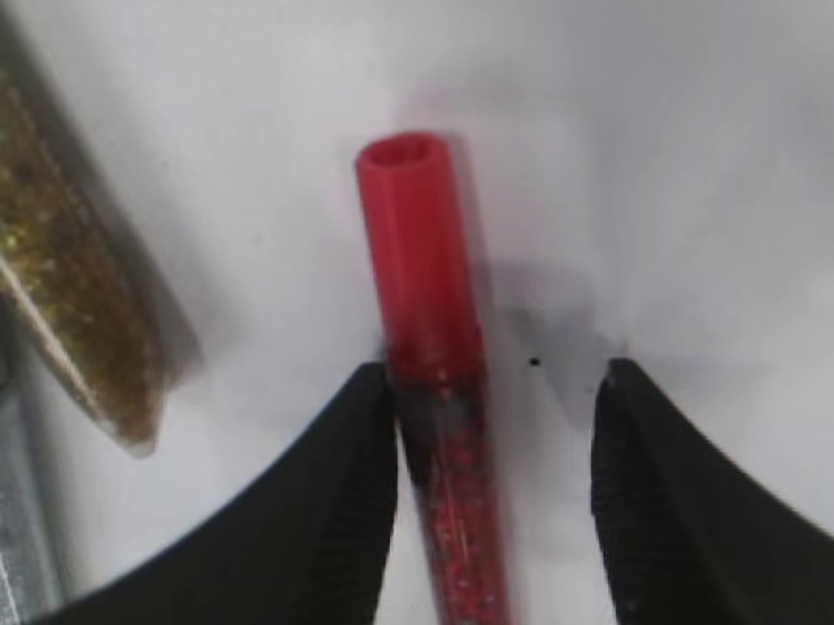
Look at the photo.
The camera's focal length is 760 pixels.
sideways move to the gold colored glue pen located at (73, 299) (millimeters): 55 left
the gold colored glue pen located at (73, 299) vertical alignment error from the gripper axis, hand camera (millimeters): 22 up
